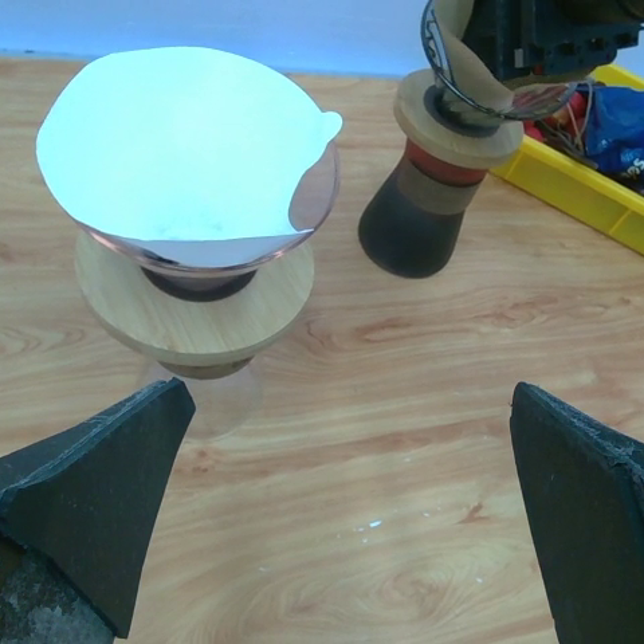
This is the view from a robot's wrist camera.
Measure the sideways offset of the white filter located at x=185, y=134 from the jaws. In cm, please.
left: 6.2
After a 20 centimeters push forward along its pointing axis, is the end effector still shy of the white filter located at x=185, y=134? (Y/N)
N
